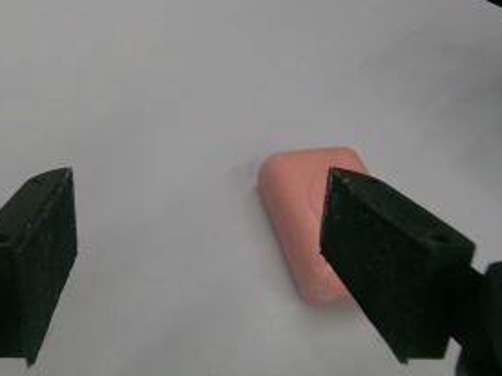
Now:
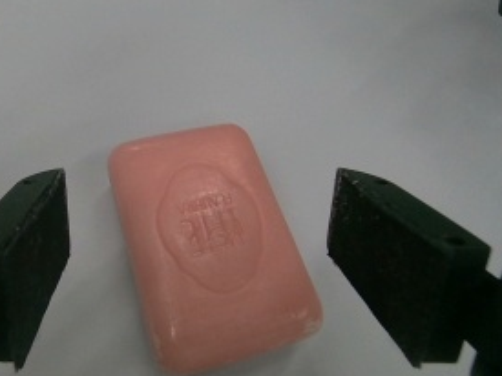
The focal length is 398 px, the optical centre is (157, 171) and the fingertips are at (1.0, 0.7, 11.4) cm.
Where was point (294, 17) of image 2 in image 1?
[373, 84]
